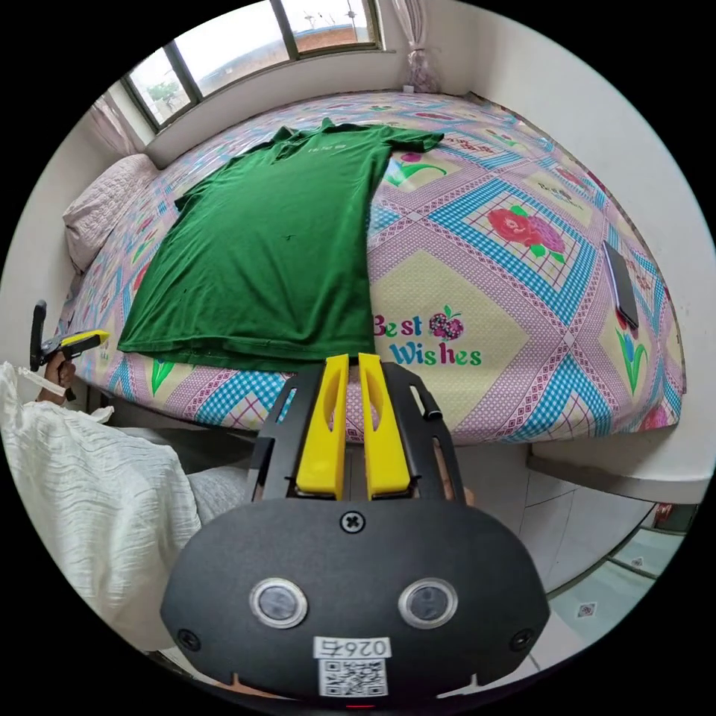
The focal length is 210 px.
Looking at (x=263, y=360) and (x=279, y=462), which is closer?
(x=279, y=462)

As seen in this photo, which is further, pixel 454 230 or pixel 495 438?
pixel 454 230

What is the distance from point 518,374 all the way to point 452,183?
0.38 m

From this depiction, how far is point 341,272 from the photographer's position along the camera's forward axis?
28.0 cm

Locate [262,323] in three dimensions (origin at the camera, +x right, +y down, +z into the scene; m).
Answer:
(-0.143, -0.057, 0.282)

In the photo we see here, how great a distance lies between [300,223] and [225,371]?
28.5cm

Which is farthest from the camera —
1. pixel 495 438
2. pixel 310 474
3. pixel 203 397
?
pixel 203 397

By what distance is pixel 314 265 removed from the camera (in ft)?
0.97

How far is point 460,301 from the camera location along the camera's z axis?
0.25 m

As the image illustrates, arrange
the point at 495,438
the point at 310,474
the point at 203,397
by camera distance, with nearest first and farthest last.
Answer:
the point at 310,474 → the point at 495,438 → the point at 203,397

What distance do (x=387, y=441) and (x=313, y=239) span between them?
34.4 centimetres

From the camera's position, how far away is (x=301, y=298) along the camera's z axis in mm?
283

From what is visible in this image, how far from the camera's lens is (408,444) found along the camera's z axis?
71 millimetres

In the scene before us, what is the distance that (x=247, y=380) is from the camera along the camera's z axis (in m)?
0.27

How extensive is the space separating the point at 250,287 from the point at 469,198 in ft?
1.38

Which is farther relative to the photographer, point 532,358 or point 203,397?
point 203,397

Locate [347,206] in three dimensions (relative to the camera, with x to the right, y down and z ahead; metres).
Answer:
(-0.024, -0.281, 0.319)

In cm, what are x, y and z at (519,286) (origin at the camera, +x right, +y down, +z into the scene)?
(22.7, -10.8, 23.8)

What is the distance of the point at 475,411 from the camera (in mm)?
218

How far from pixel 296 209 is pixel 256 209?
0.380 feet

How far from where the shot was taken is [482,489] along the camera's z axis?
859 mm

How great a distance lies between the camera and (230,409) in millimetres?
257

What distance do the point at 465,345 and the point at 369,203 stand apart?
0.960 ft
